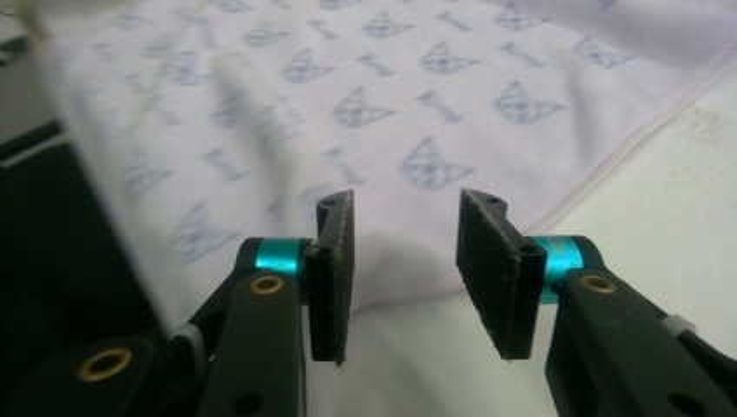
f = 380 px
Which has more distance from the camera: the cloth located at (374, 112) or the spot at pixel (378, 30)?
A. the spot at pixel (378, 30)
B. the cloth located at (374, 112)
A. the spot at pixel (378, 30)

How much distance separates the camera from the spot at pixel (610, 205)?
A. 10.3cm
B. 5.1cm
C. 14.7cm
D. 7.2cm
C. 14.7cm

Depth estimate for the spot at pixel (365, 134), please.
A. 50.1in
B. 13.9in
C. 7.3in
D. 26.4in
C. 7.3in

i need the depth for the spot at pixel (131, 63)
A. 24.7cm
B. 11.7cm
A. 24.7cm

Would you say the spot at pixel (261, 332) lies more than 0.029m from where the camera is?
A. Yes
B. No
A. Yes

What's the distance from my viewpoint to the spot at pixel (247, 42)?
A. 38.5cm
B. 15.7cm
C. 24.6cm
C. 24.6cm

